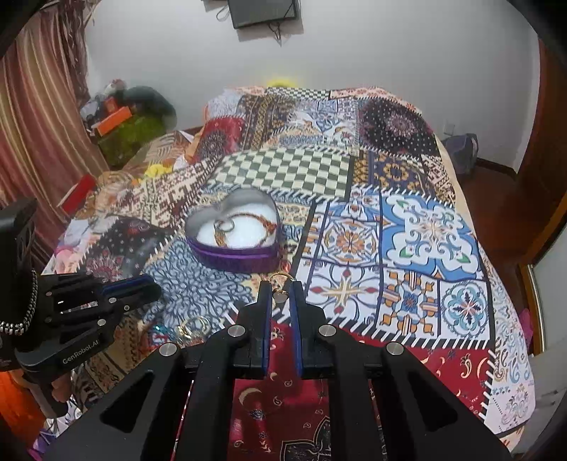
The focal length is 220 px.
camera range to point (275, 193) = 29 cm
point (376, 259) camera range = 20 cm
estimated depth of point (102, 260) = 24 cm
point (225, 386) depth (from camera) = 5 cm
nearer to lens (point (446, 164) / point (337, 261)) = Point (337, 261)
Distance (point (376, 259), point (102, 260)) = 36 cm
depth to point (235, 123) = 61 cm
